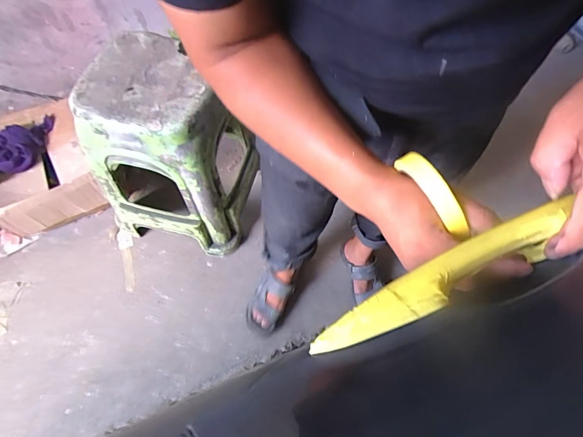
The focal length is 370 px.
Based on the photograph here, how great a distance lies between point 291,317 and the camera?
1.090 metres

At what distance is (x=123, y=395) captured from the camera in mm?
1011

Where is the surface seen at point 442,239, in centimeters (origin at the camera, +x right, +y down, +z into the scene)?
(11.5, 1.6, 27.5)

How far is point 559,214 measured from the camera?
24.0 cm

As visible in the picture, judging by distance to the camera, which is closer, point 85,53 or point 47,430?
point 47,430

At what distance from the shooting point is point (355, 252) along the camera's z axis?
107.1 centimetres

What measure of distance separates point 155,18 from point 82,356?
0.979 metres

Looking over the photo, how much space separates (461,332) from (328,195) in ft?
1.444

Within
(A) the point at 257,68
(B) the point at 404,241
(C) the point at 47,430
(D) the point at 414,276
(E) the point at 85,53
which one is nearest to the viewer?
(D) the point at 414,276

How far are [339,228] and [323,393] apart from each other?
1024 mm

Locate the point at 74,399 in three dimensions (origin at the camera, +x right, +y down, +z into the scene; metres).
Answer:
(-0.570, 0.479, 1.008)

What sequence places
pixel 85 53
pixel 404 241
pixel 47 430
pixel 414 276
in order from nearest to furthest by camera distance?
pixel 414 276 → pixel 404 241 → pixel 47 430 → pixel 85 53

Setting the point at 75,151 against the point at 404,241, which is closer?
the point at 404,241

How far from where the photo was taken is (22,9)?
3.240ft

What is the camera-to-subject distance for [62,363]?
41.03 inches

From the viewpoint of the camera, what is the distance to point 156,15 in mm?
1089

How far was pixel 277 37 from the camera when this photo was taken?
0.351m

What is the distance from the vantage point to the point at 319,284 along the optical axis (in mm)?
1123

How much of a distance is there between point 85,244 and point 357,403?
1.244 metres

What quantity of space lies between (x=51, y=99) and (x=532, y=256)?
139.3cm

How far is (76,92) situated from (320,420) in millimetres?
862

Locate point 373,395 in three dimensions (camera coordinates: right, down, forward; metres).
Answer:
(0.037, 0.080, 0.165)
